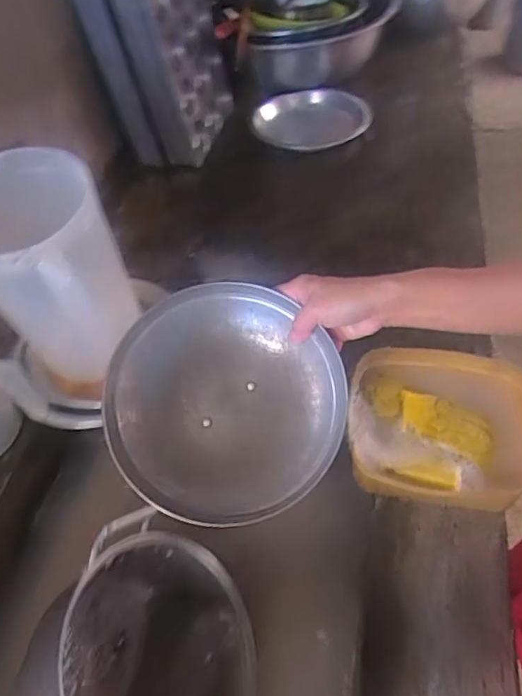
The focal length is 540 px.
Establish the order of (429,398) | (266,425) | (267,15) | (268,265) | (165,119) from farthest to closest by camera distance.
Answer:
(267,15), (165,119), (268,265), (429,398), (266,425)

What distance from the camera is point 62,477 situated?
2.429ft

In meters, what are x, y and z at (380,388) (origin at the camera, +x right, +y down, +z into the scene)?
(0.140, 0.047, 0.623)

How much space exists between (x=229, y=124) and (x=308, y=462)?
0.745m

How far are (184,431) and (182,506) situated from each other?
7.3 centimetres

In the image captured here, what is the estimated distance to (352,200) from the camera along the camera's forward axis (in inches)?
37.24

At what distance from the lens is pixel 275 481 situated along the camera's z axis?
0.485 m

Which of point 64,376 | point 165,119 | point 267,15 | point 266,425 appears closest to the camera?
point 266,425

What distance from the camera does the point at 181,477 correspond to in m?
0.491

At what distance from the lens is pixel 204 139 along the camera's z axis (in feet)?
3.422

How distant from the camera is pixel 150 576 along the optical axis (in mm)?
658

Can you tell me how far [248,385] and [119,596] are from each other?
311mm

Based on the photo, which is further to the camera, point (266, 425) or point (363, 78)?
point (363, 78)

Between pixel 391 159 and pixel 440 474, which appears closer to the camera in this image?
pixel 440 474

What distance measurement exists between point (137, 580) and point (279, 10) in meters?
1.124

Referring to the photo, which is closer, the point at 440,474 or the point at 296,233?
the point at 440,474

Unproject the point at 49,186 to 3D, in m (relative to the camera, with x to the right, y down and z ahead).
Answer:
(-0.226, -0.173, 0.584)

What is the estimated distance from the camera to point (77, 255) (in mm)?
511

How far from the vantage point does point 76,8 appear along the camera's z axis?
0.801 m

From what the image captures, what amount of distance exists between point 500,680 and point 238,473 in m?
0.300

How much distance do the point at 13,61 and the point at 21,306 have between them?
0.424 meters

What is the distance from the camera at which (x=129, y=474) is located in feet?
1.508

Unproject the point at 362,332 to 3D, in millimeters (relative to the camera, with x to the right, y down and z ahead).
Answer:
(93, -14, 490)
